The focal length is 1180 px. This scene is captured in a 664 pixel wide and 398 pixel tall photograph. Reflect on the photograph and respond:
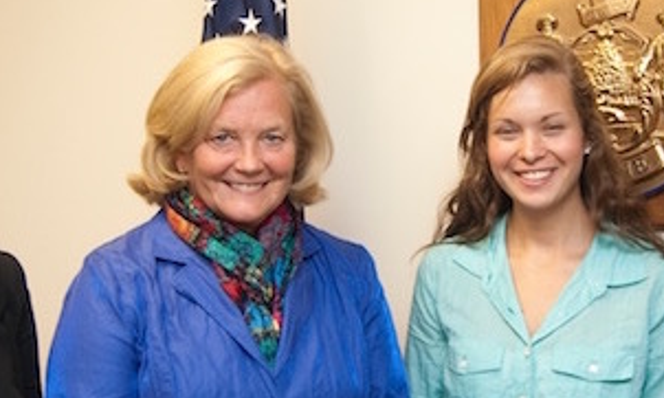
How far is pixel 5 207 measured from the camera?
10.1ft

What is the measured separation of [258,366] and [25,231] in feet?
4.95

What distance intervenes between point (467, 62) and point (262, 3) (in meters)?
0.46

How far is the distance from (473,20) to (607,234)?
703 millimetres

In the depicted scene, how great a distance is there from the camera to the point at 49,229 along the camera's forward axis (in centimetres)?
305

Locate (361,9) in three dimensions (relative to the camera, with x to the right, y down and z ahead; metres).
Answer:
(0.07, -0.43, 2.70)

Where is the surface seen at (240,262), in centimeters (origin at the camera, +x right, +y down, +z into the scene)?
(-14, 10, 183)

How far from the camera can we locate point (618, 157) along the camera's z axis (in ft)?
7.27

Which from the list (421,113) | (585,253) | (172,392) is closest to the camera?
(172,392)

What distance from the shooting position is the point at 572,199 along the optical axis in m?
2.09

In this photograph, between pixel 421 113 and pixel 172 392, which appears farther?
pixel 421 113

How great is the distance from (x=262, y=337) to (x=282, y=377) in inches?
2.8

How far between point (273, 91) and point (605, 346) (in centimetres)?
69

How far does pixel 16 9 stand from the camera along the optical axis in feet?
10.1

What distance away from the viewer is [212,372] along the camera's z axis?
1.72 metres

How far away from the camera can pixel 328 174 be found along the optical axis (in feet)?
9.04

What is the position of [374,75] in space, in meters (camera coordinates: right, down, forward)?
(0.10, -0.28, 2.69)

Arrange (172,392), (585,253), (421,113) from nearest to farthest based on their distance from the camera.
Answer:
(172,392), (585,253), (421,113)

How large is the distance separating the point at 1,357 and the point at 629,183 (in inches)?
45.1

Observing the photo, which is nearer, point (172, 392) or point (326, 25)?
point (172, 392)

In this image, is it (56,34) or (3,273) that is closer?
(3,273)

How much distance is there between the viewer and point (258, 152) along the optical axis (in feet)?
5.93

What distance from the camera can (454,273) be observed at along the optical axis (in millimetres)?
2106
